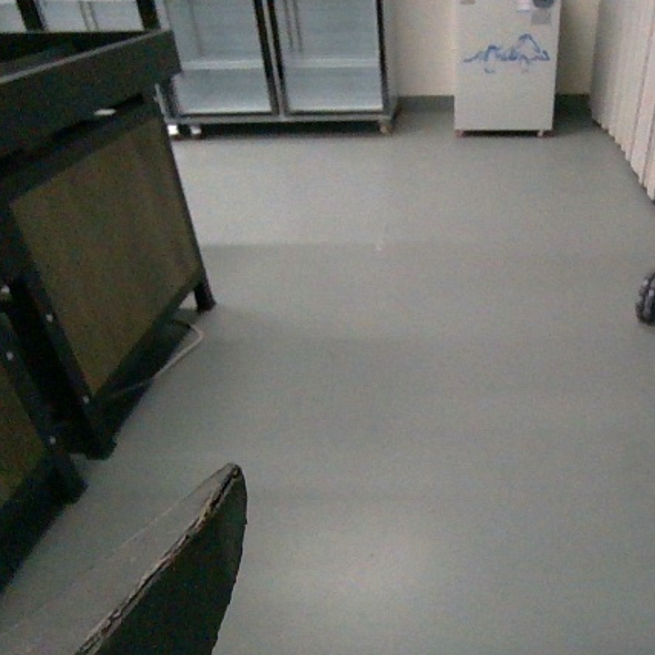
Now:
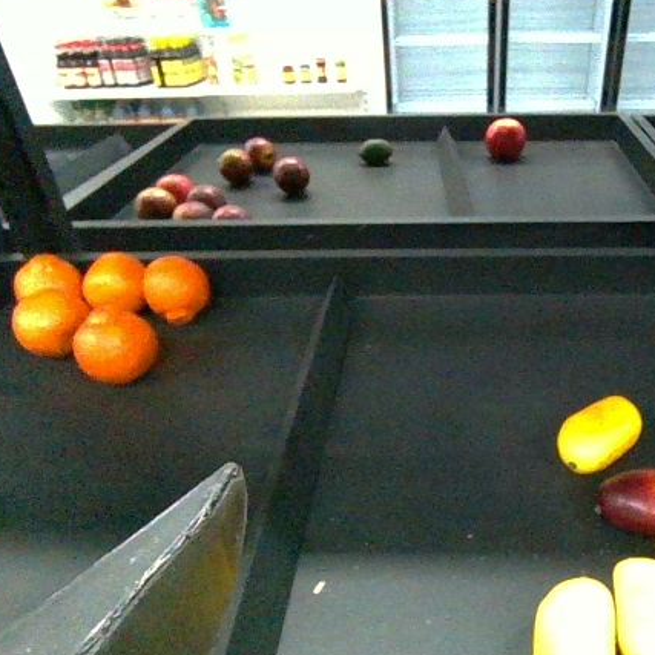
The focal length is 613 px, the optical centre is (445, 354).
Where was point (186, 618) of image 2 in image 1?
on the gripper
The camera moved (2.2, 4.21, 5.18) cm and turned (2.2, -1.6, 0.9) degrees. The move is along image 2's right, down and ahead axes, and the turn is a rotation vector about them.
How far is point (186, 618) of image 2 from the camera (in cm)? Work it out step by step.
Match in image 1: it moves with the camera, so can't triangulate
Estimated depth ≈ 8.1 cm
